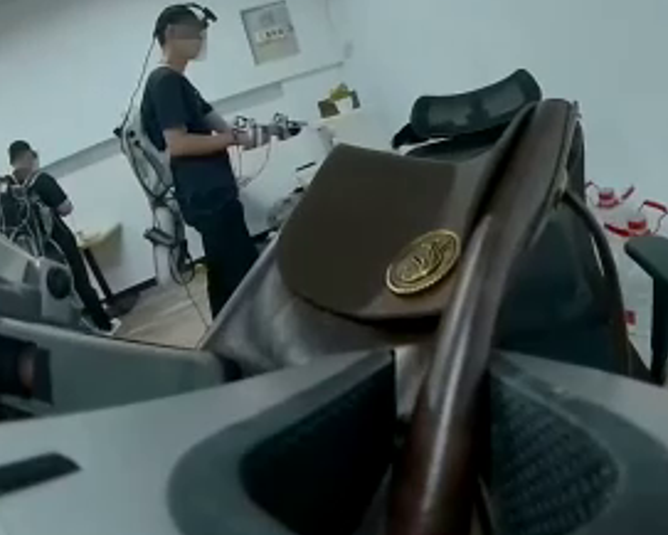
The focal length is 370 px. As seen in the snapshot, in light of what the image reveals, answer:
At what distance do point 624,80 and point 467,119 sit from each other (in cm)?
64.3

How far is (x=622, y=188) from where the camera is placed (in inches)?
42.20

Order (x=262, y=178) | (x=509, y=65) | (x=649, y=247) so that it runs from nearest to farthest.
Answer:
1. (x=649, y=247)
2. (x=509, y=65)
3. (x=262, y=178)

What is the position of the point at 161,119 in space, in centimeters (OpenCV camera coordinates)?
(-73.5, -56.8, 144.4)

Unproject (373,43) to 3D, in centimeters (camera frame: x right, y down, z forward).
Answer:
(26.0, -184.6, 270.5)

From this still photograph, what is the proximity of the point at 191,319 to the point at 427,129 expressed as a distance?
2568mm

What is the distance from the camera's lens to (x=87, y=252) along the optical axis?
11.323ft

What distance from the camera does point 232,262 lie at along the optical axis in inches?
69.65

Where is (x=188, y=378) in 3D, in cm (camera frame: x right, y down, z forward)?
(-5.3, 4.1, 13.9)

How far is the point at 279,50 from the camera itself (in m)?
3.399

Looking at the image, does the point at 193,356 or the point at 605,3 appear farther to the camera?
the point at 605,3

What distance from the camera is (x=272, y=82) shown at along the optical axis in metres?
3.499

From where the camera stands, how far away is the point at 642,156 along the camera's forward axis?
3.072 feet

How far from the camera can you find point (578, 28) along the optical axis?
94.0 cm

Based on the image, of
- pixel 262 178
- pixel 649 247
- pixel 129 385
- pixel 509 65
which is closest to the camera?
pixel 129 385

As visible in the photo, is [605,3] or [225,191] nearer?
[605,3]

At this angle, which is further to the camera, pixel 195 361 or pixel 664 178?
pixel 664 178

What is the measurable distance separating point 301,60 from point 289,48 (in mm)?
180

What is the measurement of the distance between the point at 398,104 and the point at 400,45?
0.519 m

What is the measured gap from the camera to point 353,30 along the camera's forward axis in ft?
9.789

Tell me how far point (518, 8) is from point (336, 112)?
3.343 feet

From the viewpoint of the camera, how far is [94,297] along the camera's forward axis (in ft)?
10.334

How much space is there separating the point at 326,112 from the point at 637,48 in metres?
1.510
